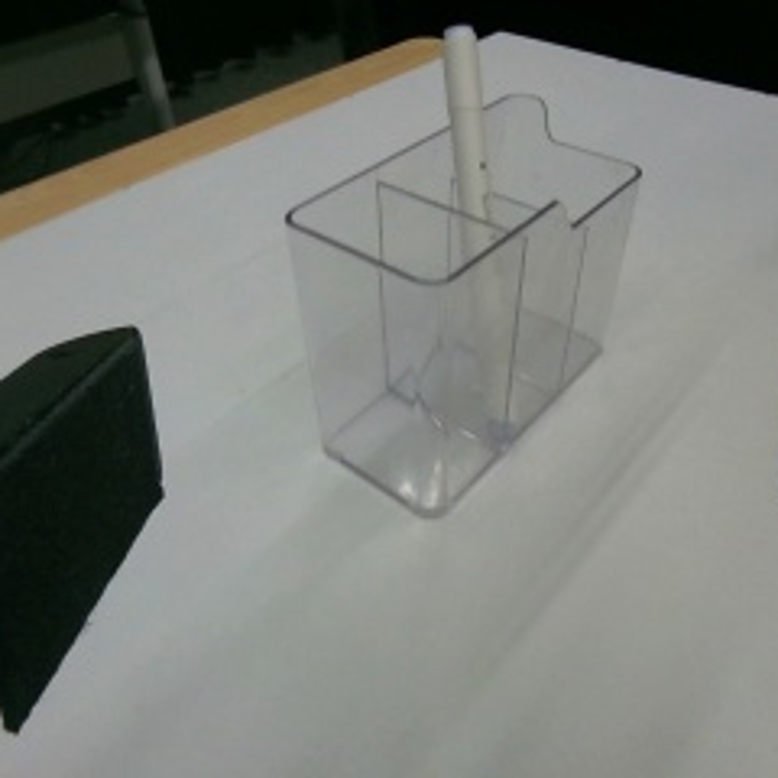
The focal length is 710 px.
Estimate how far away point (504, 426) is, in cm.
27.3
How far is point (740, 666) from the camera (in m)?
0.215
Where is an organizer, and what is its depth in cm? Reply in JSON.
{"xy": [455, 303], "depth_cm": 20.1}
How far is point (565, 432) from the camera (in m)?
0.290
